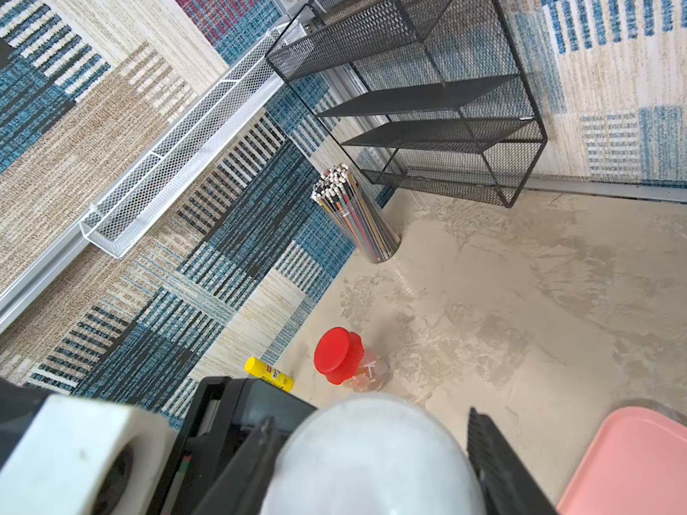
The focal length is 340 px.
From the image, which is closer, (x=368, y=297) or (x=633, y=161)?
(x=633, y=161)

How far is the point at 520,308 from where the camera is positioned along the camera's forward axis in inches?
18.01

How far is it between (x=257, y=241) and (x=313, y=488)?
0.673 metres

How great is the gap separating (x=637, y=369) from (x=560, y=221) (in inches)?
8.78

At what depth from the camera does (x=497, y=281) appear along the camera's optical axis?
503 millimetres

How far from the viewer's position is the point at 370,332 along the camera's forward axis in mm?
608

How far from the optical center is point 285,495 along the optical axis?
82mm

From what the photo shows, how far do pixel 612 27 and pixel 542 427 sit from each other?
425mm

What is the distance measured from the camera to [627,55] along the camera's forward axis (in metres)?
0.357

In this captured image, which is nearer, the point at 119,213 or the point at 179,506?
the point at 179,506

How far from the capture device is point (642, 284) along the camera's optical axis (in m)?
0.378

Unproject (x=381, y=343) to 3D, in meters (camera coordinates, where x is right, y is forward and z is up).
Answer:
(0.068, 0.580, -0.134)

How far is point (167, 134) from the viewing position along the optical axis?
22.43 inches

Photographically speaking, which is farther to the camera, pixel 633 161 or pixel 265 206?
pixel 265 206

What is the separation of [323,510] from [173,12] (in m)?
0.695

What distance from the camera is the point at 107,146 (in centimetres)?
56.3

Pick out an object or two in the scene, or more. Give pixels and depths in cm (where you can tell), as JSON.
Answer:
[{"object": "black mesh shelf rack", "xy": [419, 92]}, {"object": "red lid", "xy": [340, 354], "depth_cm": 48.0}, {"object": "white lid", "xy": [368, 477], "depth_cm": 7.9}, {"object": "yellow glue stick", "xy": [269, 370]}, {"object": "white wire basket", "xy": [177, 156]}]

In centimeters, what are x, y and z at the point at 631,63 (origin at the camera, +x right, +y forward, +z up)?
(33.5, 36.0, 21.0)
